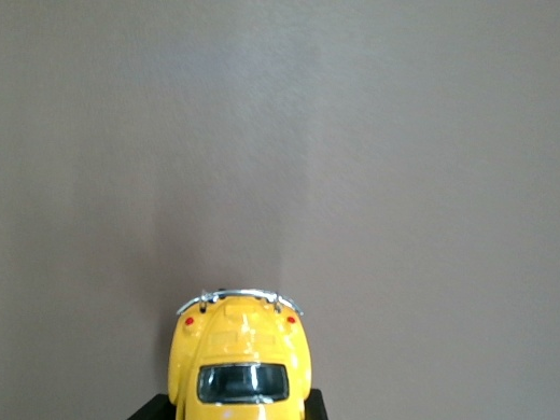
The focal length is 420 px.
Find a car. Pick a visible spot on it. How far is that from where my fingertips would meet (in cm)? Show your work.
Where the fingertips would meet: at (237, 411), depth ≈ 16.4 cm
Car: at (239, 354), depth ≈ 12.7 cm
Forward = object depth − fingertip depth = 12.7 − 16.4 = -3.7 cm
Right of the fingertips ≈ 0.3 cm
Down from the fingertips ≈ -3.1 cm
Total distance = √(forward² + right² + down²) = √((-3.7)² + 0.3² + (-3.1)²) = 4.8 cm
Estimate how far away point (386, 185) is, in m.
0.196
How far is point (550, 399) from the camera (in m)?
0.230
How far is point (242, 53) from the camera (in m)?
0.178
